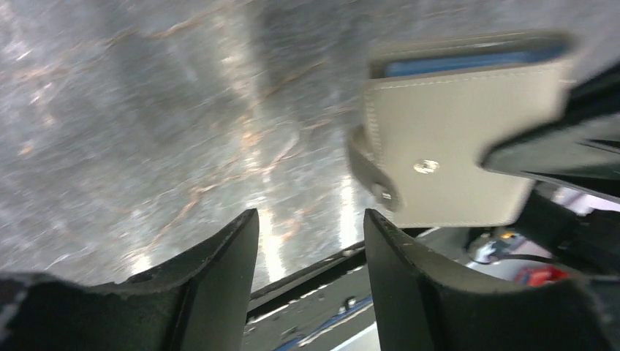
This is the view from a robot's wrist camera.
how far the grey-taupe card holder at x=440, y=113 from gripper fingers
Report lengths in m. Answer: 0.072
